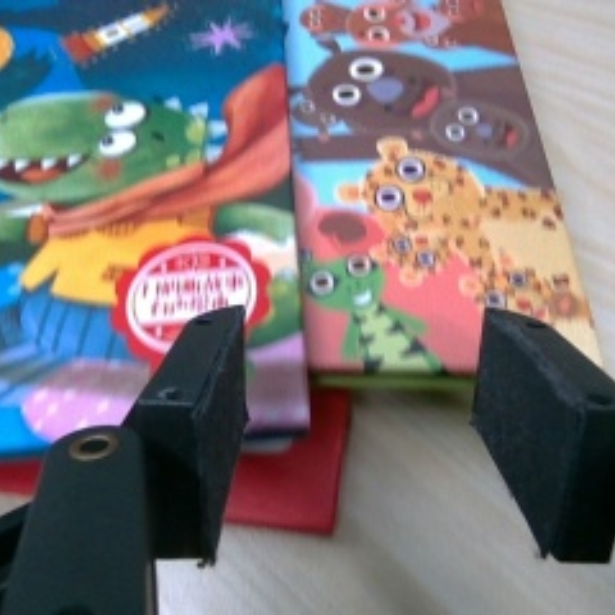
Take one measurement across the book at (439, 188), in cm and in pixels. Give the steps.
True span ≈ 7.2 cm
Edges: (299, 199), (552, 180)
Span in the image = √((552 − 299)² + (199 − 180)²) = 254 px
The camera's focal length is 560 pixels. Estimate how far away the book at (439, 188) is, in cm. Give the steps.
Depth = focal length × true span ÷ span in the image = 560 × 7.2 ÷ 254 = 15.9 cm
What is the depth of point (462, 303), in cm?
13.5
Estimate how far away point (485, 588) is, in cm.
12.9
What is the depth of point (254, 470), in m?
0.139
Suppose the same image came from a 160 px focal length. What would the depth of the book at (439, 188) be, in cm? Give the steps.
Depth = focal length × true span ÷ span in the image = 160 × 7.2 ÷ 254 = 4.5 cm
